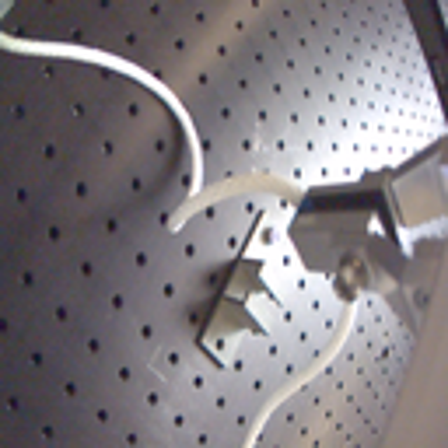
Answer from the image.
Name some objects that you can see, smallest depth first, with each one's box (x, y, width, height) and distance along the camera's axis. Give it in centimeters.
white cable: [0, 32, 203, 164]; 18.0 cm
metal bracket: [200, 214, 94, 154]; 23.4 cm

